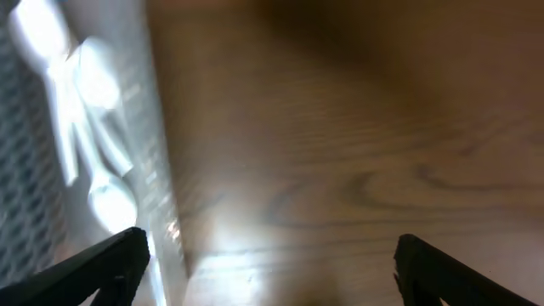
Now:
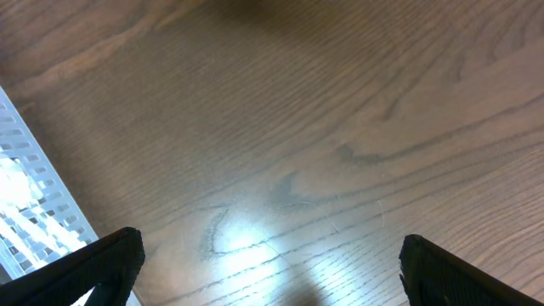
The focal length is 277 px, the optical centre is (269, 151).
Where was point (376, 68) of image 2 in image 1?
[474, 107]
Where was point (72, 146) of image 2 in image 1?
[180, 72]
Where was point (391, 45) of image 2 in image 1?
[494, 93]
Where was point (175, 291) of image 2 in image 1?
[220, 245]
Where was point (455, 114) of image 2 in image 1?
[520, 170]
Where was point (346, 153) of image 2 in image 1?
[422, 171]
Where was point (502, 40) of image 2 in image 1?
out of view
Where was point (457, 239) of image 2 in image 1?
hidden
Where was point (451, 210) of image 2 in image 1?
[487, 250]
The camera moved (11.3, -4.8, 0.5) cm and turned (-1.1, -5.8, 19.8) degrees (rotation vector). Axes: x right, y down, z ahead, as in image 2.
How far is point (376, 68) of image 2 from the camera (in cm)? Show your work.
Match in image 1: (474, 107)
Lens distortion: small
Without the rotation = (474, 107) rotated by (1.1, 5.8, -19.8) degrees = (490, 20)
Shift in x = 490 − 376 = 114 px
Pixels from centre = 490 − 269 = 221 px
Depth = (focal length × move right − pixels from centre × move ahead) / shift = (277 × 11.3 − 221 × 0.5) / 114 = (3130.1 − 110.5) / 114 = 3019.6 / 114 = 26.5 cm
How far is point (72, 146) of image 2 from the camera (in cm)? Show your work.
Match in image 1: (180, 72)
Lens distortion: small
Without the rotation = (180, 72) rotated by (1.1, 5.8, -19.8) degrees = (188, 98)
Shift in x = 188 − 72 = 116 px
Pixels from centre = 188 − 269 = -81 px
Depth = (focal length × move right − pixels from centre × move ahead) / shift = (277 × 11.3 − (-81) × 0.5) / 116 = (3130.1 − (-40.5)) / 116 = 3170.6 / 116 = 27.3 cm
